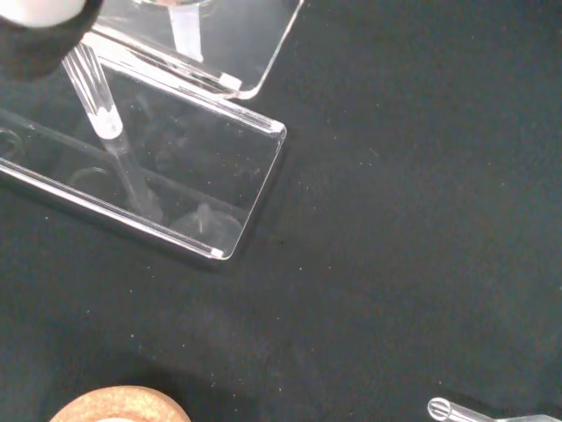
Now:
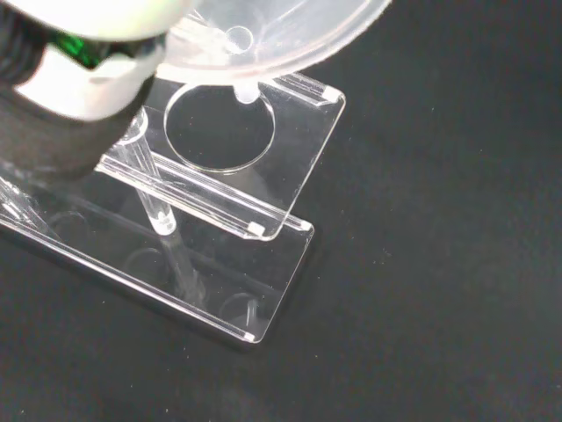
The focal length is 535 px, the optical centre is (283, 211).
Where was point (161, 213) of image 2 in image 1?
[102, 108]
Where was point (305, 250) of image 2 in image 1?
[276, 154]
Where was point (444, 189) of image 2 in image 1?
[432, 81]
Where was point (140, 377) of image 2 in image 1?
[91, 304]
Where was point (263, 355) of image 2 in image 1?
[235, 272]
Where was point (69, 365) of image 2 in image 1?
[4, 294]
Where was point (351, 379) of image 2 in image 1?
[335, 294]
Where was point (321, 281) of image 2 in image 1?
[297, 189]
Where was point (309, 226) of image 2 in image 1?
[281, 127]
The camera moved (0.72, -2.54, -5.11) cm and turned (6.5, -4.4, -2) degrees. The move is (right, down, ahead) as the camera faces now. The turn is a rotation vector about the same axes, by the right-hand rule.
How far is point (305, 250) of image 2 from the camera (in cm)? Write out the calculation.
In image 1: (276, 154)
Lens distortion: small
Corrected for the turn = (276, 154) rotated by (-6.5, 4.4, 2) degrees = (318, 215)
Parallax in y = 215 - 250 = -35 px
Pixels from centre = 215 - 211 = 4 px
Depth = (focal length * move down - pixels from centre * move ahead) / parallax = (535 * (-2.54) - 4 * (-5.11)) / (-35) = (-1358.9 - (-20.44)) / (-35) = -1338.46 / (-35) = 38.2 cm
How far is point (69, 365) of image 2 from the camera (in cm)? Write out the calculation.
In image 1: (4, 294)
Lens distortion: small
Corrected for the turn = (4, 294) rotated by (-6.5, 4.4, 2) degrees = (45, 344)
Parallax in x = 45 - 69 = -24 px
Pixels from centre = 45 - 283 = -238 px
Depth = (focal length * move right - pixels from centre * move ahead) / parallax = (535 * 0.72 - (-238) * (-5.11)) / (-24) = (385.2 - 1216.18) / (-24) = -830.98 / (-24) = 34.6 cm
